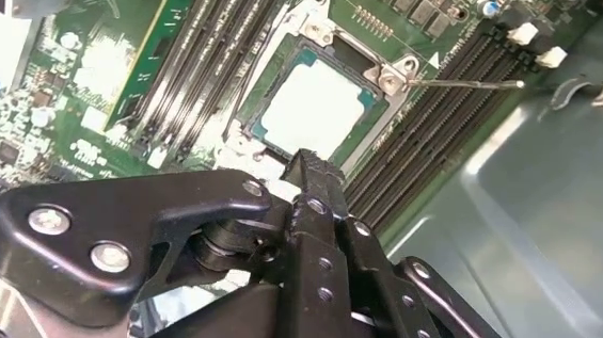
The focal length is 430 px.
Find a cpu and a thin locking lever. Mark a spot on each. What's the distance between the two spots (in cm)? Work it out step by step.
Cpu: at (313, 109), depth ≈ 21.9 cm
Thin locking lever: at (465, 85), depth ≈ 20.5 cm
Difference across the image ≈ 7.4 cm
Depth difference = 21.9 - 20.5 = 1.4 cm
Distance = √(difference across the image² + depth difference²) = √(7.4² + 1.4²) = 7.5 cm
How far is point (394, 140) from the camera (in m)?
0.232
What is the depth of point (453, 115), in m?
0.227
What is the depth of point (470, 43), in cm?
20.9
